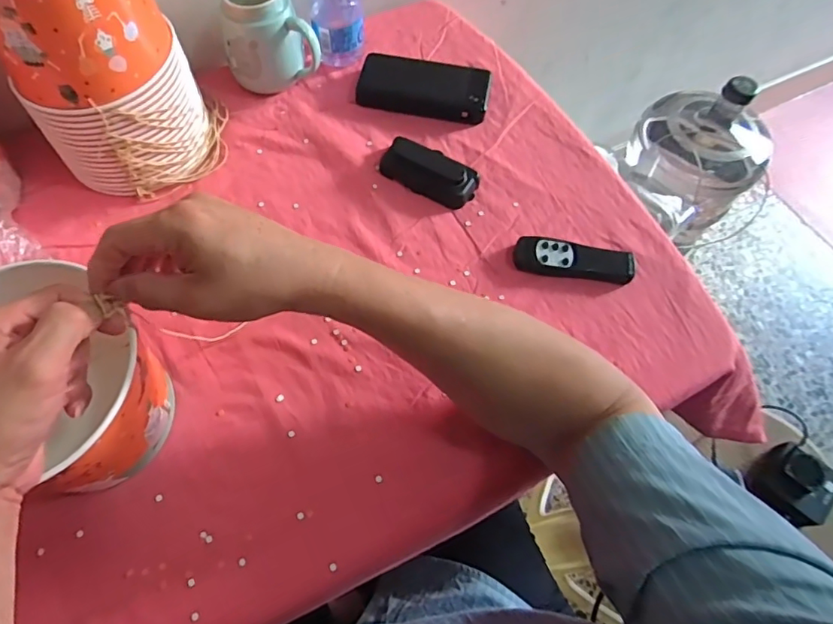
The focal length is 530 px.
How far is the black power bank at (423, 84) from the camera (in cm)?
63.4
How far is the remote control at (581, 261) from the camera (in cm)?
52.9
